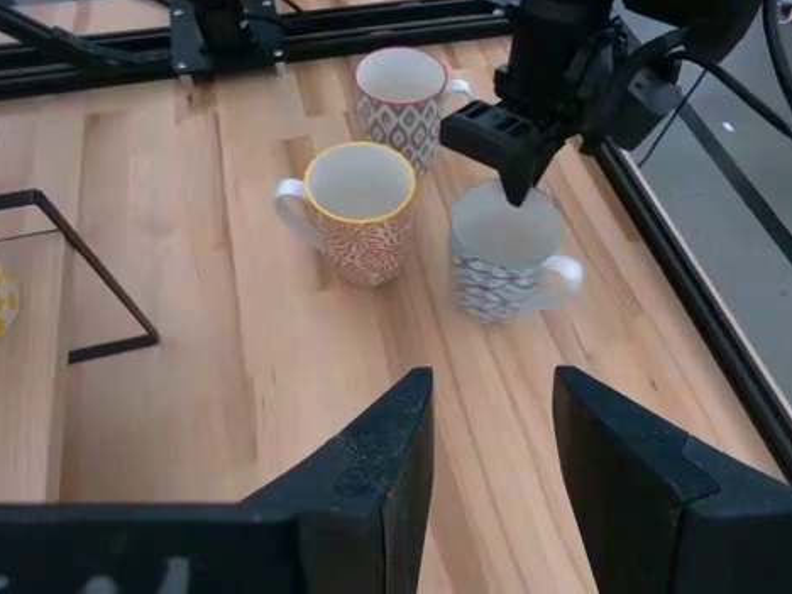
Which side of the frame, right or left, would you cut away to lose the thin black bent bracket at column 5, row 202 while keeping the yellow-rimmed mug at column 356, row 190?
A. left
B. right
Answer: A
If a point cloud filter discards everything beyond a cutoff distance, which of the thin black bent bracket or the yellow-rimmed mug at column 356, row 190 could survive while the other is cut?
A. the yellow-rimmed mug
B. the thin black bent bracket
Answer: B
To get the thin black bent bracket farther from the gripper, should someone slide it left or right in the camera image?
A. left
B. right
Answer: A
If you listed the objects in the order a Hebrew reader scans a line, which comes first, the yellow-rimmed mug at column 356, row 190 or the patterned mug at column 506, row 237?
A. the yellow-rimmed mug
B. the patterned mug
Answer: B
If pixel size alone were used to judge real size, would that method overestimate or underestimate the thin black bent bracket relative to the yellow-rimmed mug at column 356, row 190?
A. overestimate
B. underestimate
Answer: A
